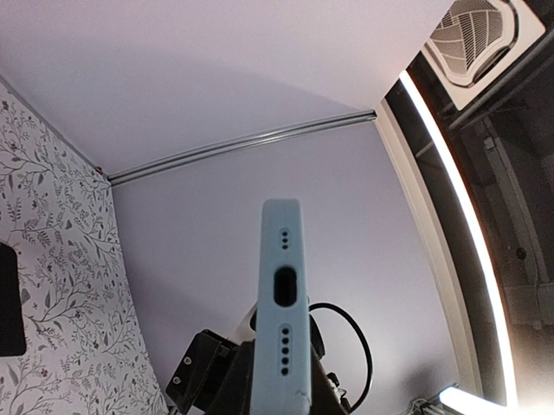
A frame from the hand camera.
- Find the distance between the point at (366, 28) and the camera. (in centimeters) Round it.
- 56 cm
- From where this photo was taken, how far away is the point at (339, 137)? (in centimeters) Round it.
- 99 cm
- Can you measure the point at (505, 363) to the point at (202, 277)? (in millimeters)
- 2363 mm
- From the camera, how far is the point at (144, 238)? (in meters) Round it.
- 0.83 m
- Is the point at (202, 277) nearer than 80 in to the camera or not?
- yes
